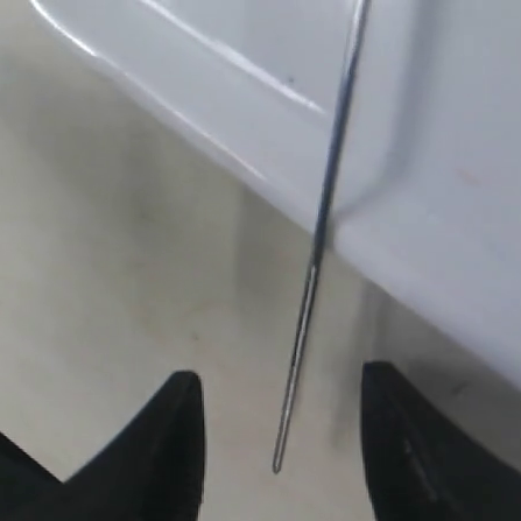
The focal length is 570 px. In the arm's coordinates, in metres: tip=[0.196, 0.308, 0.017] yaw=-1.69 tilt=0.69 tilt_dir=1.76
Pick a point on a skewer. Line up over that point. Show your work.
Skewer: at (312, 268)
Going straight down, the gripper lands at: (336, 364)
Gap right in the image ≈ -0.009 m
Gap up in the image ≈ 0.023 m
Image right, in the arm's axes = (cos(yaw), sin(yaw)) = (cos(-1.69), sin(-1.69)) = (-0.119, -0.993)
Image up, in the arm's axes = (-sin(yaw), cos(yaw)) = (0.993, -0.119)
Move = gap right · image right + gap up · image up = -0.009 · (-0.119, -0.993) + 0.023 · (0.993, -0.119) = (0.024, 0.006) m
Goal = tip + move = (0.196, 0.308) + (0.024, 0.006) = (0.220, 0.314) m
Length of the move = √(0.024² + 0.006²) = 0.025 m
Lined up before moving (within 0.02 m)? 0.025 ≥ 0.02, so no
